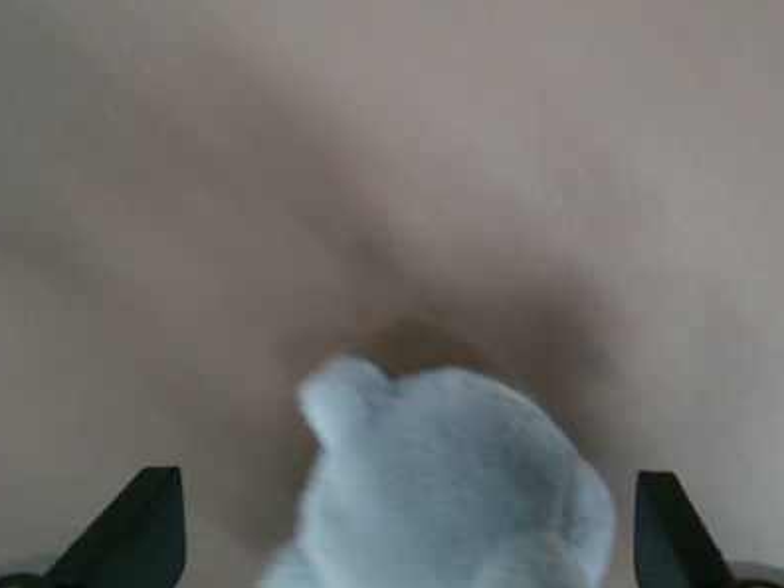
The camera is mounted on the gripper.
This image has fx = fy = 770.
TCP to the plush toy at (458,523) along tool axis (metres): 0.025
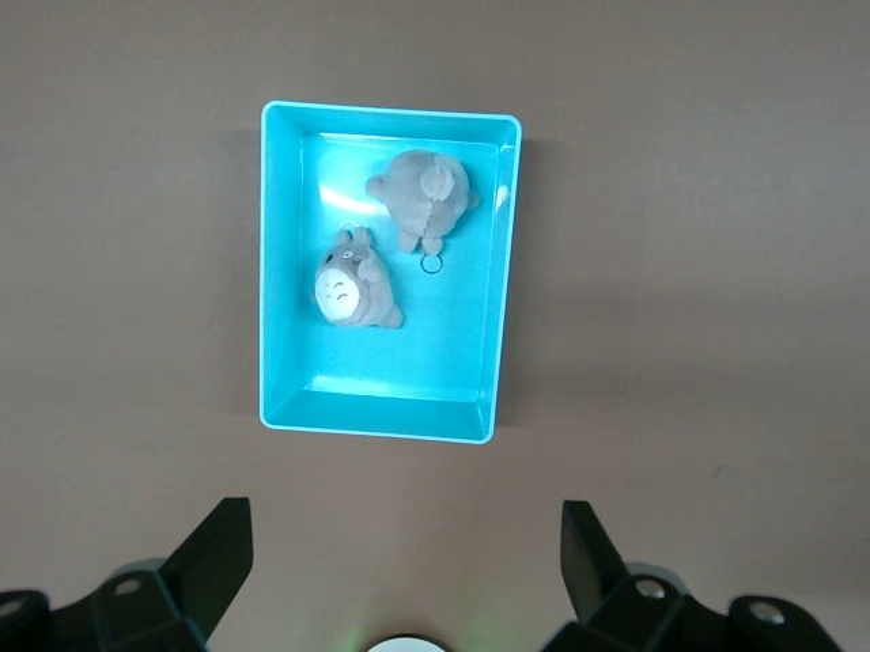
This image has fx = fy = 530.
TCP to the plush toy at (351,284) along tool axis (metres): 0.384
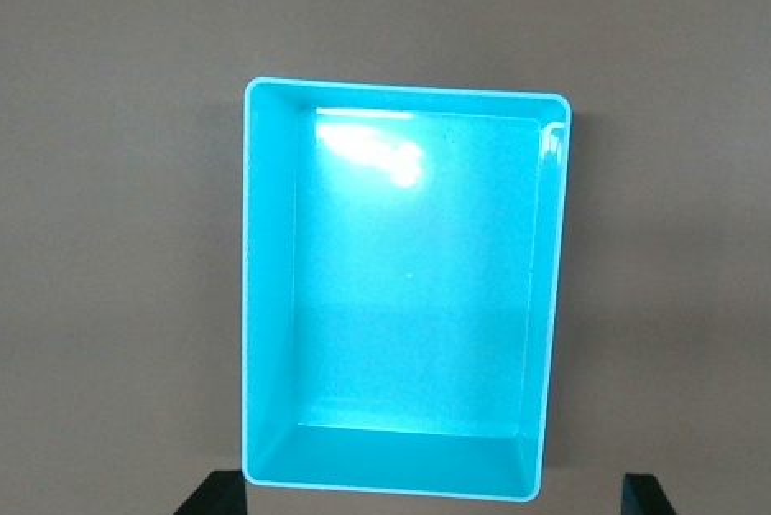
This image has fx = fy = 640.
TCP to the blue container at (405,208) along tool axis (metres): 0.425
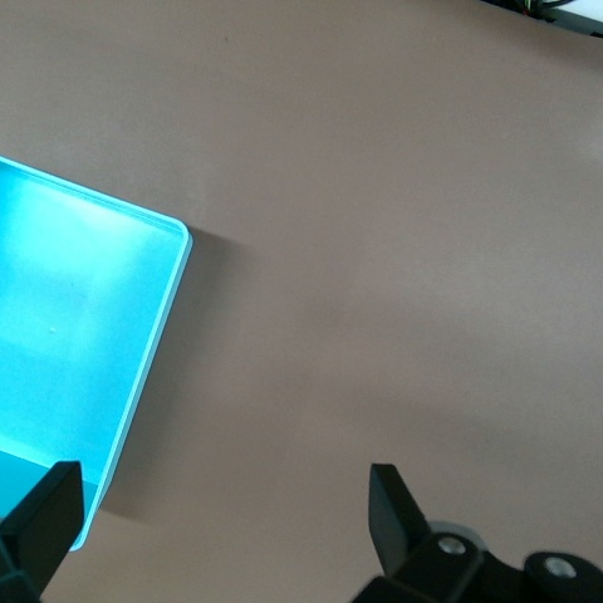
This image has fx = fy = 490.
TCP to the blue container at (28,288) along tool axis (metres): 0.360
